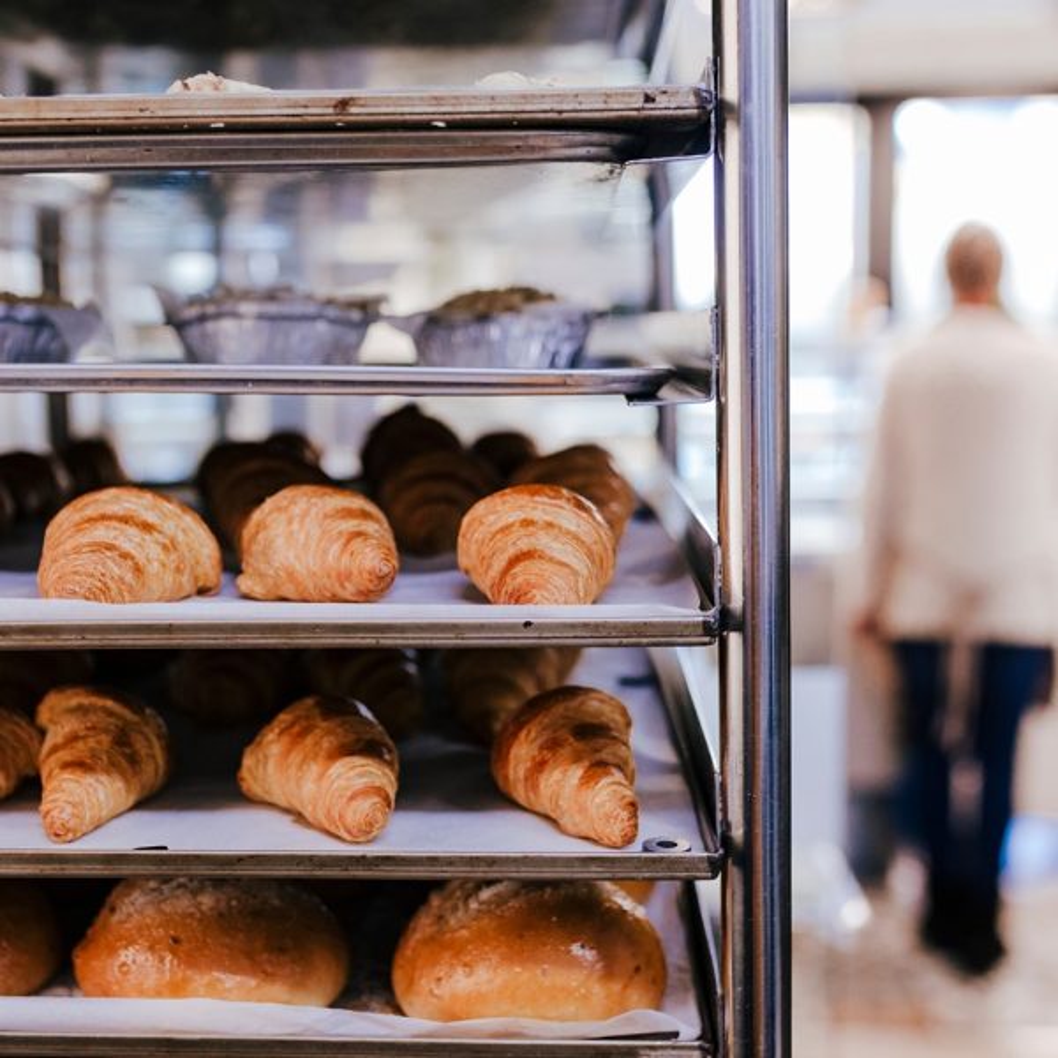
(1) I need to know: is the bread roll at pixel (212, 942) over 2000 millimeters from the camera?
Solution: Nope.
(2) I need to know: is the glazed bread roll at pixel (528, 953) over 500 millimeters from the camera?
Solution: Yep.
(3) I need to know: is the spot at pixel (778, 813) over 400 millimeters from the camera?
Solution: Yep.
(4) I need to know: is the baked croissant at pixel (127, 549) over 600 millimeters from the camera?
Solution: Yep.
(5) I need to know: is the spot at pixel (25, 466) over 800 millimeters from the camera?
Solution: Yep.
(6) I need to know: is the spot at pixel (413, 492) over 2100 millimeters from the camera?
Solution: Nope.
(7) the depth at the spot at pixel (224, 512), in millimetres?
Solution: 1328 millimeters.
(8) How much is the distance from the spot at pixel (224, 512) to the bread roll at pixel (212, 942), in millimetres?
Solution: 321 millimeters.
